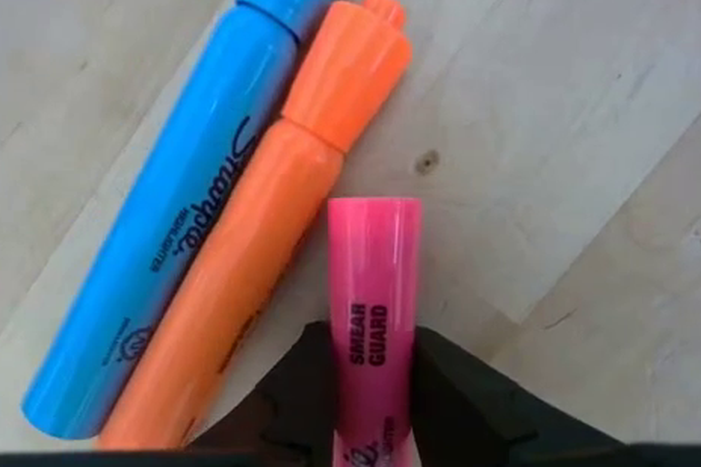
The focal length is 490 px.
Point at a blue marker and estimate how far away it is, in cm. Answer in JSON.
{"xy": [236, 85], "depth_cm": 8.3}
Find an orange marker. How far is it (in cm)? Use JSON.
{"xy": [361, 53], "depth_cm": 8.1}
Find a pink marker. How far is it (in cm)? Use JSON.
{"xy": [373, 224], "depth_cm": 8.3}
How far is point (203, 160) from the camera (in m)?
0.085
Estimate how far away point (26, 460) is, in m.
0.036
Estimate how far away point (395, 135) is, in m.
0.092
